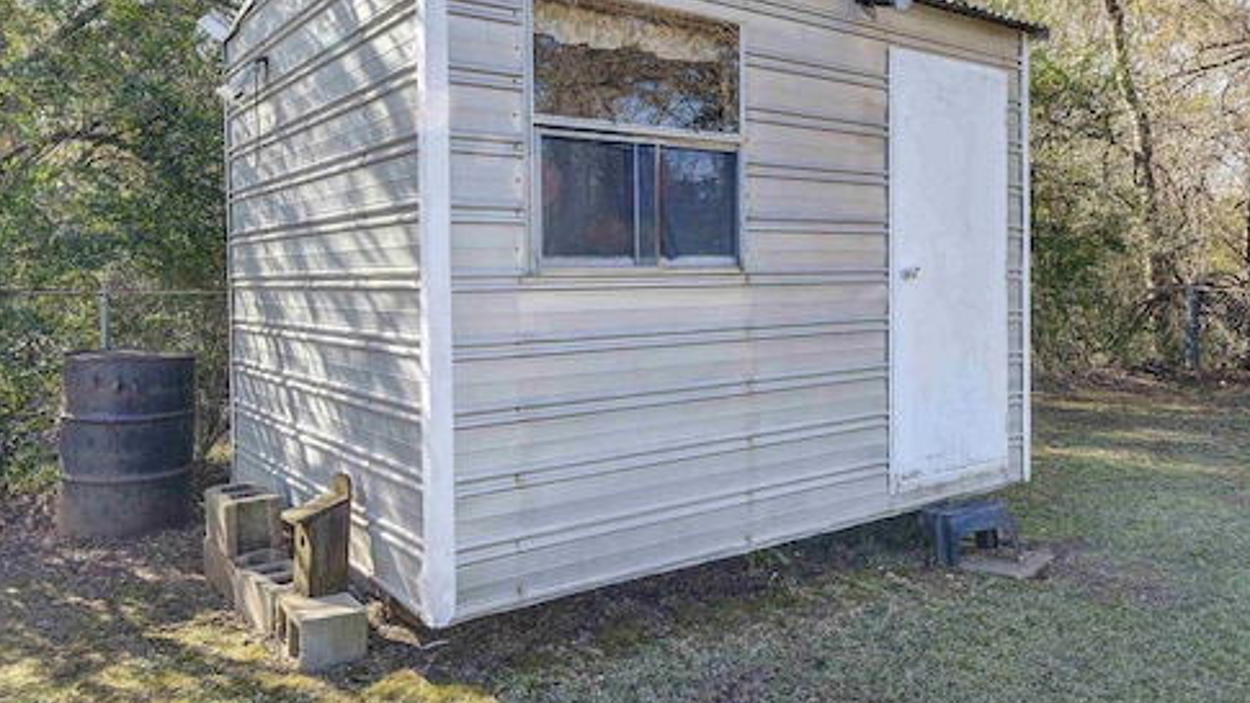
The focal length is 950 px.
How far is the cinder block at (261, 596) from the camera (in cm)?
365.8
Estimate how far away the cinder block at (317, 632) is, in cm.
328.7
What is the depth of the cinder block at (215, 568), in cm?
402.7
